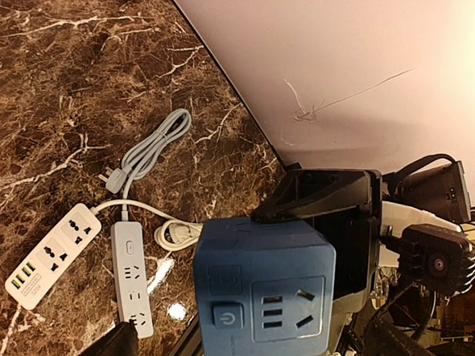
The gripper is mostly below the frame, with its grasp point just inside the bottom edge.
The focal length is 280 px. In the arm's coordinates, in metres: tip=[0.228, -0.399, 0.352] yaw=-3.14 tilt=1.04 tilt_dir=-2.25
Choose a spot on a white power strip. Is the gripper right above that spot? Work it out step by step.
White power strip: pixel (49, 259)
Going straight down, the gripper lands at: (218, 333)
Error right in the picture ≈ -0.045 m
Error up in the picture ≈ 0.034 m
Picture right, in the arm's axes = (cos(yaw), sin(yaw)) = (cos(-3.14), sin(-3.14)) = (-1.000, -0.002)
Picture up, in the arm's axes = (-sin(yaw), cos(yaw)) = (0.002, -1.000)
Move = error right × picture right + error up × picture up = -0.045 × (-1.000, -0.002) + 0.034 × (0.002, -1.000) = (0.045, -0.034) m
Goal = tip + move = (0.228, -0.399) + (0.045, -0.034) = (0.273, -0.433) m
Length of the move = √(0.045² + (-0.034)²) = 0.056 m
Lined up (within 0.02 m)? 0.056 ≥ 0.02, so no
